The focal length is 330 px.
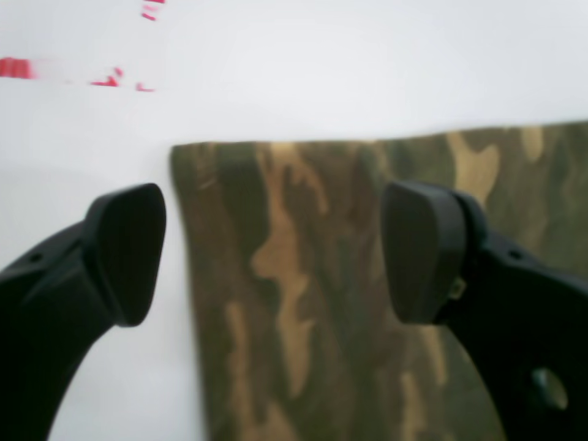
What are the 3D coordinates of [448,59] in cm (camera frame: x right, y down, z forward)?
(6.2, -6.5, 13.7)

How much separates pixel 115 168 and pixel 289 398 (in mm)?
117

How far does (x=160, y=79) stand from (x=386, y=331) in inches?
5.40

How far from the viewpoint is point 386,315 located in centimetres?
13.7

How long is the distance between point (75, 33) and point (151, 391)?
5.91 inches

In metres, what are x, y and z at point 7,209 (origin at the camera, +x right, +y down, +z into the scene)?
(-0.117, -0.004, 0.130)

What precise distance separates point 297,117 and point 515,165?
0.093 metres

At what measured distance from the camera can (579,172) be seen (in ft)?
0.467

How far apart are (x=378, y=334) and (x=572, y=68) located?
0.135 m

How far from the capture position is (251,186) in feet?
0.428

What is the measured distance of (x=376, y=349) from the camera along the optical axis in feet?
0.447

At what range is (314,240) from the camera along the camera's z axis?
0.136 metres

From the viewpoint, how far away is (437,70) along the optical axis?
0.450ft

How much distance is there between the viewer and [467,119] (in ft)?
0.454

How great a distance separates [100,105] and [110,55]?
0.021 m

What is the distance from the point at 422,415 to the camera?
0.137 meters

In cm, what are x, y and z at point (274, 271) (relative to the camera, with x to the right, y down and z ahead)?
(-0.8, 2.1, 13.5)

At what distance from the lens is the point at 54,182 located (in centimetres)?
13.1
